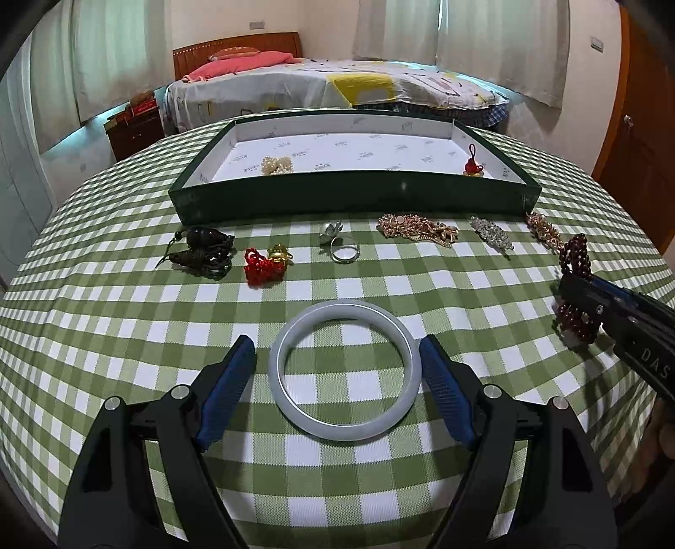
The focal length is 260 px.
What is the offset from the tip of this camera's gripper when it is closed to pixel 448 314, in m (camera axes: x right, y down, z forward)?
(0.062, -0.011, 0.003)

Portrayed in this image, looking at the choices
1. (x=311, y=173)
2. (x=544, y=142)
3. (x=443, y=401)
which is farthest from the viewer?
(x=544, y=142)

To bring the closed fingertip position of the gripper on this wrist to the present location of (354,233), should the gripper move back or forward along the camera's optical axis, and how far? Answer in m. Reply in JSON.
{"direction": "forward", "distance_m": 0.050}

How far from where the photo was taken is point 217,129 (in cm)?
38.2

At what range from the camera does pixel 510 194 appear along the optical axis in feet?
0.614

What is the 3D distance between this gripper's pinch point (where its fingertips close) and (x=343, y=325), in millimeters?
9

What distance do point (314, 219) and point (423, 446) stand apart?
162 mm

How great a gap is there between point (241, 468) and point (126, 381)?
0.083 m

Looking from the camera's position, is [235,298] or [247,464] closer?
[247,464]

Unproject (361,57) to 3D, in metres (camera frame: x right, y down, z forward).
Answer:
(0.201, -1.800, 1.622)

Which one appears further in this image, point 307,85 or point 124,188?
point 307,85

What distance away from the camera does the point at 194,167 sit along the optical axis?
8.03 inches

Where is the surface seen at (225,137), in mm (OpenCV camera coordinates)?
(-143, -173, 279)

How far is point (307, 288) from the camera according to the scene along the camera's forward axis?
0.485ft

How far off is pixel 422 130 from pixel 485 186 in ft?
0.680

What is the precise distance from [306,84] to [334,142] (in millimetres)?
359

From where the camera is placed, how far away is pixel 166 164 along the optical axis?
29.8 centimetres

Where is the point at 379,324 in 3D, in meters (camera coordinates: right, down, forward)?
(0.021, 0.026, 0.127)

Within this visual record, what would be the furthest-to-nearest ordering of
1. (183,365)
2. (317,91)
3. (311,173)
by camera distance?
1. (317,91)
2. (311,173)
3. (183,365)

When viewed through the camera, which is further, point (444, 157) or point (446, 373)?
point (444, 157)

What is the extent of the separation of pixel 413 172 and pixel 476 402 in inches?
6.07

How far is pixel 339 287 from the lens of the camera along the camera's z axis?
14.8cm

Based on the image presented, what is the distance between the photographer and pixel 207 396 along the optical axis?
7.0 centimetres

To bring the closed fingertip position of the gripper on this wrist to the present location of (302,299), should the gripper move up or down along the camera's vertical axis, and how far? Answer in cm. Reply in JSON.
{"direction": "up", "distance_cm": 2.0}

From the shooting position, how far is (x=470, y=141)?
290 mm

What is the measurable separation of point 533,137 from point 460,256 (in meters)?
1.746

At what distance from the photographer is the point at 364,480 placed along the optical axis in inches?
3.14
